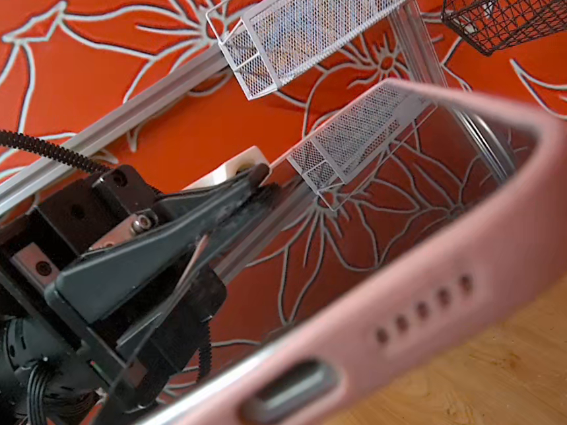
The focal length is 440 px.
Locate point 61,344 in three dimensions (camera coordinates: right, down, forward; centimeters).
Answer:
(-8.9, 5.1, 17.6)

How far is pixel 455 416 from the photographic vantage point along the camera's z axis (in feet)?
1.448

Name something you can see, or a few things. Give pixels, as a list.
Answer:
- case (461,267)
- phone (193,404)

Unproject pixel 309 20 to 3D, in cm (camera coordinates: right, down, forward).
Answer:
(3.2, -21.7, 57.6)

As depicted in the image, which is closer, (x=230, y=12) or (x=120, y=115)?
(x=120, y=115)

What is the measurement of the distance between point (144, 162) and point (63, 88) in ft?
0.439

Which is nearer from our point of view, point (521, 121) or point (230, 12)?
point (521, 121)

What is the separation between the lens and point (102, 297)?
0.156m

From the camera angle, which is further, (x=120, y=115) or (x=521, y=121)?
(x=120, y=115)

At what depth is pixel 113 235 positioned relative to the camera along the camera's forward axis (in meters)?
0.181

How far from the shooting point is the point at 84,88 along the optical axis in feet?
2.069

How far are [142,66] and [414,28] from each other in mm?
432

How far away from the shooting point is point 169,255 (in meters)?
0.151

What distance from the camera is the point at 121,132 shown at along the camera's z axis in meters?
0.630

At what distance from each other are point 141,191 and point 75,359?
0.074 metres

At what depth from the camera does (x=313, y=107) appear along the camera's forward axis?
2.419 feet

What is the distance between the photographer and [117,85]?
643 millimetres

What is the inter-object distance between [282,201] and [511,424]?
38.6 centimetres
